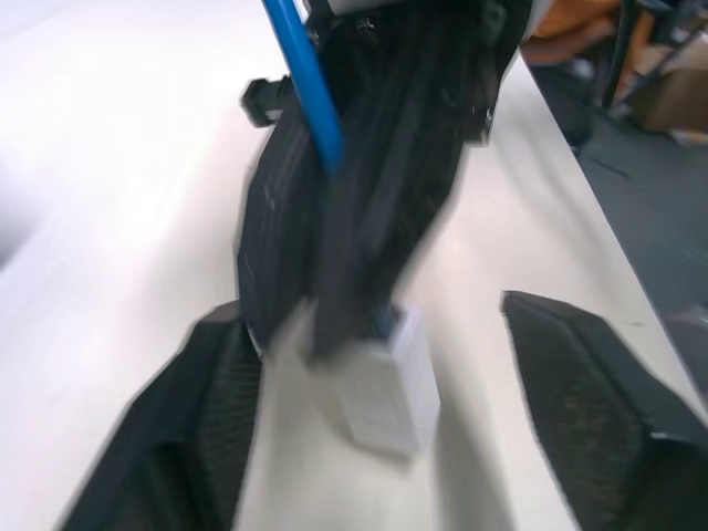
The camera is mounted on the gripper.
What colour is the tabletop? The tabletop is white.
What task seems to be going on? Plugging a blue cable into a small white block
does point [27, 245] sit closer to the lens than point [236, 435] does no
Find which of the white coupler at [386, 382] and point [367, 458] lies farther from the camera. point [367, 458]
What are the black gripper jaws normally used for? They are used for grasping and holding objects.
